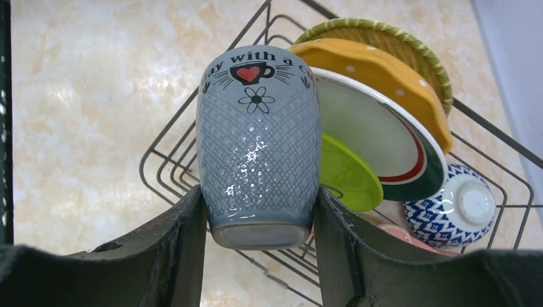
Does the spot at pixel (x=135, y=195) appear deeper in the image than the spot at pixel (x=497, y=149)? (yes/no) No.
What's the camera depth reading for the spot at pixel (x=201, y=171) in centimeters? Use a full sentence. From the look of it, the spot at pixel (x=201, y=171) is 12.6 centimetres from the camera.
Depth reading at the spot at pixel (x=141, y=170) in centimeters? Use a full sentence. The camera is separated from the spot at pixel (x=141, y=170) by 34.1 centimetres.
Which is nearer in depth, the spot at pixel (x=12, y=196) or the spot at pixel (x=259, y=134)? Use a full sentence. Looking at the spot at pixel (x=12, y=196) and the spot at pixel (x=259, y=134), what sits nearer the lens is the spot at pixel (x=259, y=134).
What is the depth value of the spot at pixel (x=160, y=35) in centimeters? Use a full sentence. In this image, the depth of the spot at pixel (x=160, y=35) is roughly 38.1 centimetres.
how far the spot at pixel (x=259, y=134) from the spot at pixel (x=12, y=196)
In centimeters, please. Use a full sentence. Going straight from the spot at pixel (x=259, y=134) to the spot at pixel (x=12, y=196) covers 34.7 centimetres.
